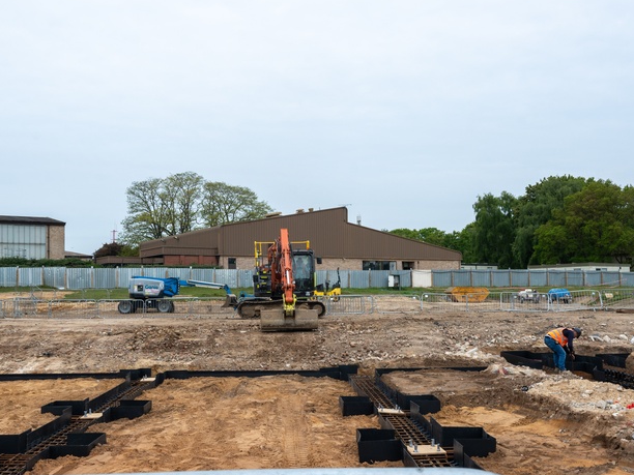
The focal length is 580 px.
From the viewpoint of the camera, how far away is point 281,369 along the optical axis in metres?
13.8

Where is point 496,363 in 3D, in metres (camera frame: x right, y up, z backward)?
(4.28, -3.03, -13.83)

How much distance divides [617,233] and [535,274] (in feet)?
43.6

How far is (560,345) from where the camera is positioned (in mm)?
12479

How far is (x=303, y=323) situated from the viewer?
18182mm

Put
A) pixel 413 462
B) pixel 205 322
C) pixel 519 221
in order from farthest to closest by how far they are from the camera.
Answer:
pixel 519 221
pixel 205 322
pixel 413 462

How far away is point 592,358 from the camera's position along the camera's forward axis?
13.6m

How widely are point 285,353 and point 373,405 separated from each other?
753cm

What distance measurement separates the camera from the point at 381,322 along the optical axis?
2046cm

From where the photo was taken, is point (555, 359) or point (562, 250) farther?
point (562, 250)

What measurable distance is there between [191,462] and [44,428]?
240cm

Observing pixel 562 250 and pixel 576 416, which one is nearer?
pixel 576 416

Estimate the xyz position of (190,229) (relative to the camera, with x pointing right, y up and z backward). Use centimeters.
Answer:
(-1339, 80, -6082)

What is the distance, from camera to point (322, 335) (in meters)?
18.3

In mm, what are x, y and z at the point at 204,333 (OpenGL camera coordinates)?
(-3605, -3102, -18349)

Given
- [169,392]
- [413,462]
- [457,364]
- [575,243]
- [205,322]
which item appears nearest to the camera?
[413,462]

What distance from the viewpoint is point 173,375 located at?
1242cm

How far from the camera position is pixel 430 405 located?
9127mm

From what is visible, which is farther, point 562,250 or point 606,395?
point 562,250

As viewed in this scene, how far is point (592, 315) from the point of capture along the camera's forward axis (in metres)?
23.6

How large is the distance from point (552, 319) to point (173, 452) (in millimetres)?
18334

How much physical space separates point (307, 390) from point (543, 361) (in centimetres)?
612

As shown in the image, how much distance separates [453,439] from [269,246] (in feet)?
50.2
